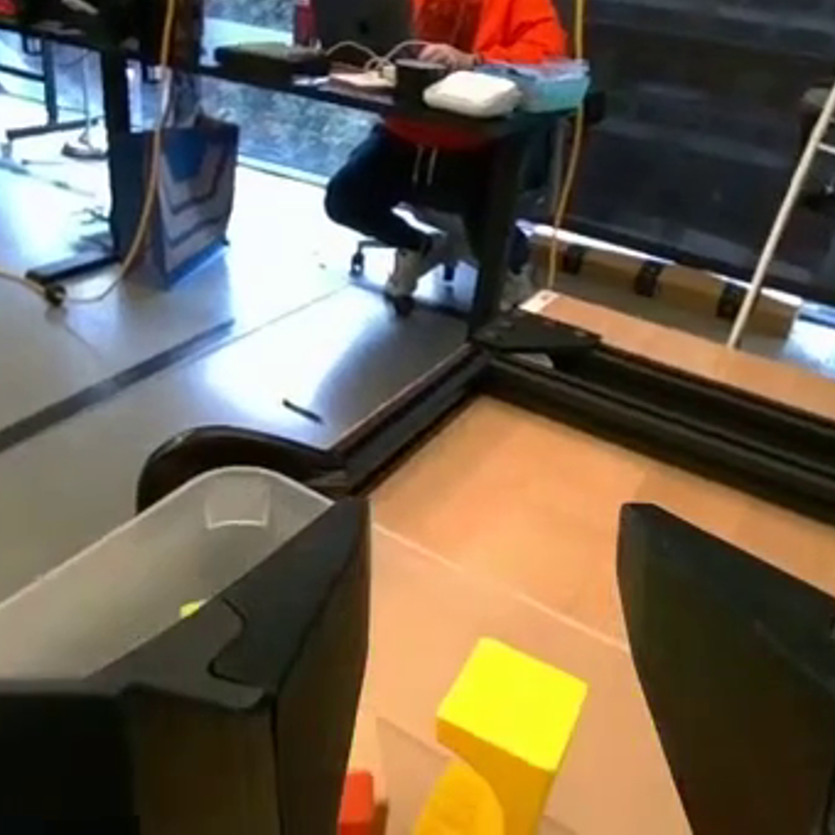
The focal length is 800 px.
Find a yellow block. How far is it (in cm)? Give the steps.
Location: (512, 701)
Edges: (437, 729), (556, 774)
Size in pixels = √((556 - 437)² + (774 - 729)²) = 127 px
Actual size ≈ 2.9 cm
Depth = focal length · actual size / size in pixels = 800 · 2.9 / 127 = 18.3 cm
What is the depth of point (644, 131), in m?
2.936
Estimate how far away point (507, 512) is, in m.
0.358
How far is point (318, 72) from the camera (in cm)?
191.6
